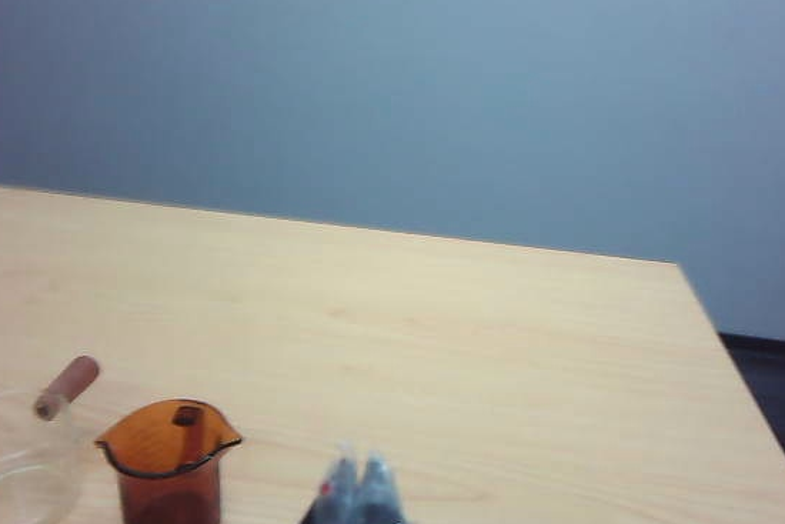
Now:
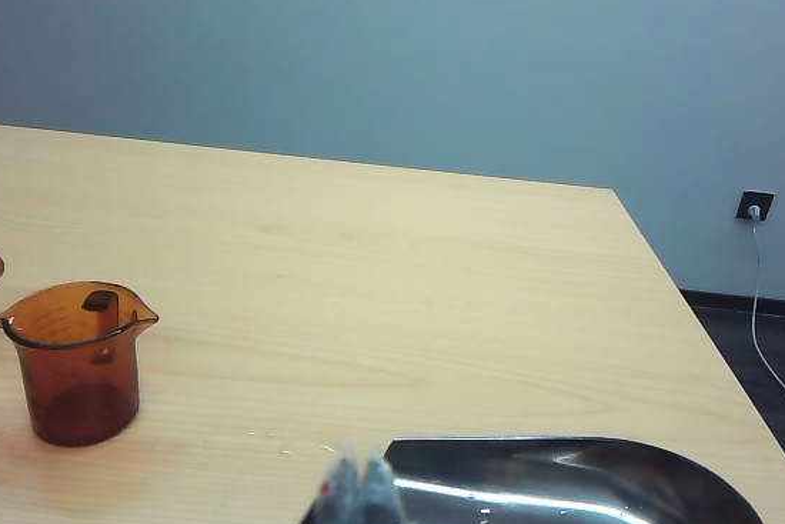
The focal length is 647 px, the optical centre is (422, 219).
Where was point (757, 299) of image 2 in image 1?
out of view
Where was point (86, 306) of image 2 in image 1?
[175, 420]
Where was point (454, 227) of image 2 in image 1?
[515, 311]
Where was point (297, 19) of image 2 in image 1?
[357, 70]
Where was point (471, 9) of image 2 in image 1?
[528, 57]
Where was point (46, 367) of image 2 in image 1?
[141, 491]
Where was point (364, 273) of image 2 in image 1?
[428, 365]
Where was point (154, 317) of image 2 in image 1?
[237, 439]
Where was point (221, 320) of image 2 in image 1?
[294, 420]
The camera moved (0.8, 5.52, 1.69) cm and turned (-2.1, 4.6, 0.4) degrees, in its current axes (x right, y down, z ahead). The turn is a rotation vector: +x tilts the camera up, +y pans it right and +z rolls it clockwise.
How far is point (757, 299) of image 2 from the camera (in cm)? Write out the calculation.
Same point in image 1: out of view, so can't triangulate
Estimated depth ≈ 205.4 cm
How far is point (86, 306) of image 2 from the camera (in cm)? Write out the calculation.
Same point in image 1: (175, 420)
Lens distortion: small
Without the rotation = (175, 420) rotated by (2.1, -4.6, -0.4) degrees = (118, 403)
Parallax in y = 403 - 306 = 97 px
Pixels from centre = 403 - 219 = 184 px
Depth = (focal length × move down - pixels from centre × move ahead) / parallax = (647 × 5.52 - 184 × 1.69) / 97 = (3571.44 - 310.96) / 97 = 3260.48 / 97 = 33.6 cm
